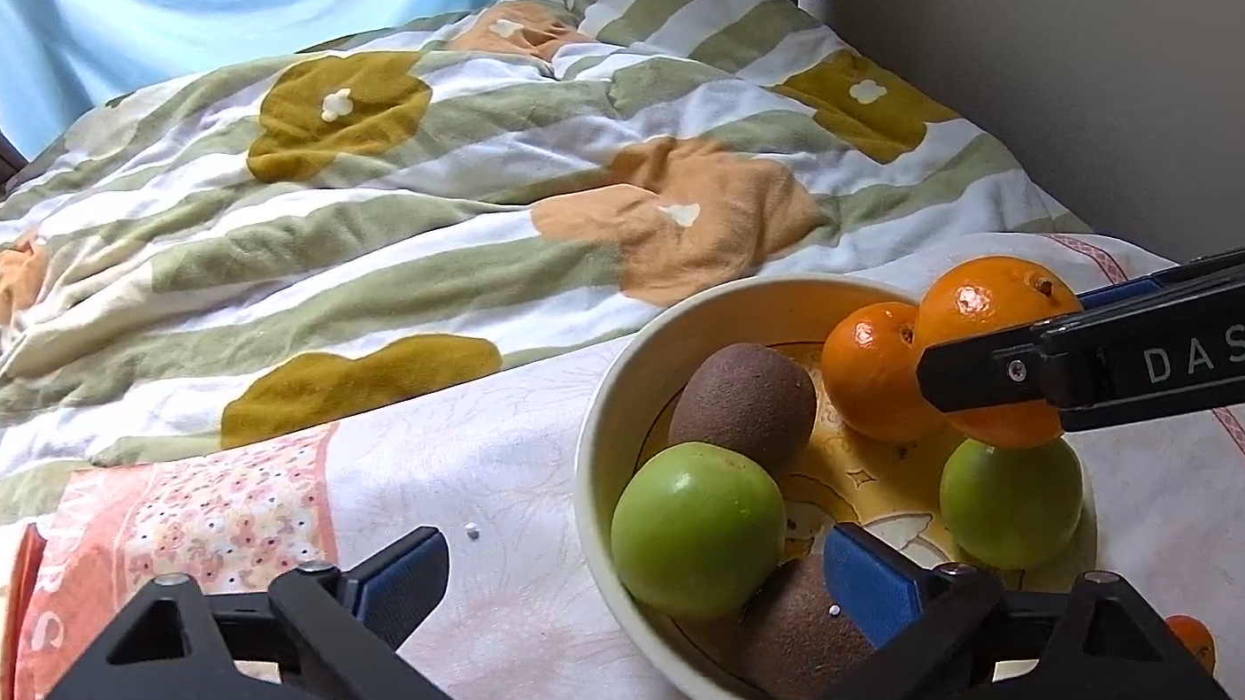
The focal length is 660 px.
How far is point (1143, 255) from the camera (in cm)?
33.9
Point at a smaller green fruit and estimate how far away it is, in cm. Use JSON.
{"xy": [1010, 503], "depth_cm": 19.5}
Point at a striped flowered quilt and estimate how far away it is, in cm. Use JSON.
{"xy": [469, 196], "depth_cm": 66.2}
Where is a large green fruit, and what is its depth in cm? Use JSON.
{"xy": [697, 541], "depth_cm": 18.7}
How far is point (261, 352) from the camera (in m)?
0.54
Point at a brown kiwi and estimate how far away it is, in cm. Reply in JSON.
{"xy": [741, 404], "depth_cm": 22.6}
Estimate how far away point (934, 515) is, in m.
0.24
